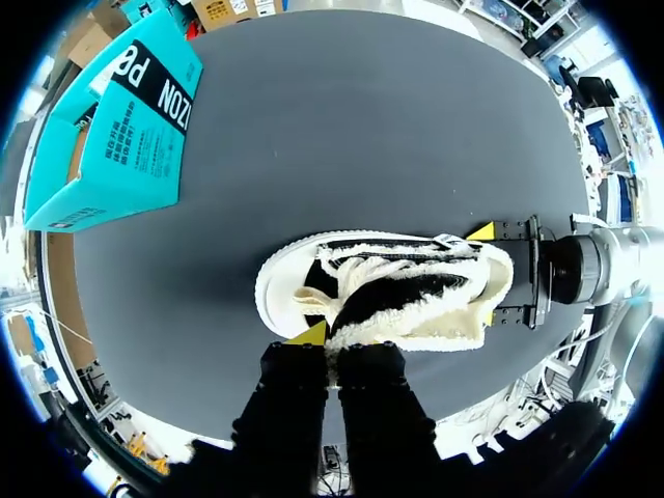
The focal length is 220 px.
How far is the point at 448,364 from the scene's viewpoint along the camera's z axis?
0.740ft

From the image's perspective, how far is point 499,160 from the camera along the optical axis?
0.228m

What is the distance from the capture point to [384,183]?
0.219 metres

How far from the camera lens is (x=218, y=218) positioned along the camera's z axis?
8.22 inches

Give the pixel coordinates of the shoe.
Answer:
(384, 291)

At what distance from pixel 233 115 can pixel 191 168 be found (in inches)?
3.17

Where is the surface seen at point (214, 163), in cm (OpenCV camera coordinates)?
(-13.5, -9.1, 20.9)

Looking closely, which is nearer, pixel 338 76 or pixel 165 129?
pixel 165 129

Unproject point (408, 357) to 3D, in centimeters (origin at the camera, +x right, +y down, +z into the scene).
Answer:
(8.6, 13.2, 22.1)

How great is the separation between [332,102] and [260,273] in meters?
0.203

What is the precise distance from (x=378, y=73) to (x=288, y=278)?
273 mm

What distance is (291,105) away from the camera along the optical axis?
0.213 metres

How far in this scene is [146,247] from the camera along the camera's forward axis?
20.2 centimetres

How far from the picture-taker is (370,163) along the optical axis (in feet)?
0.715

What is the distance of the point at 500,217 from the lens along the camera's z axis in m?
0.228

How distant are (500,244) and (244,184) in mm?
318
